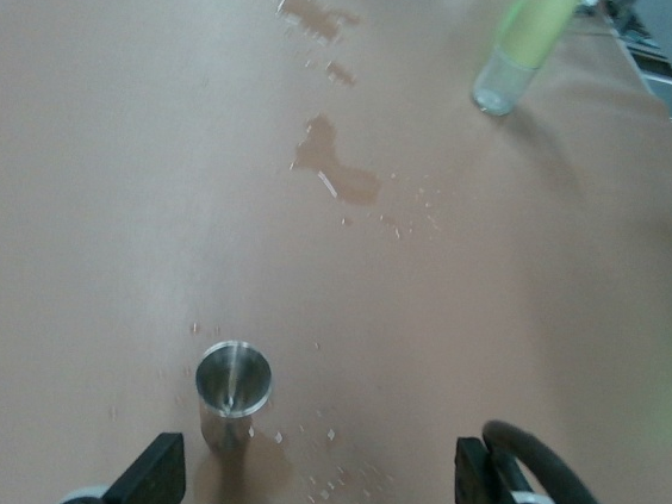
Taken left-right from the claw, the shiny metal jigger located at x=232, y=375 is located 0.07 m to the left.
For the fingertips to be even with the shiny metal jigger located at x=232, y=375, the arm must advance 0.13 m.
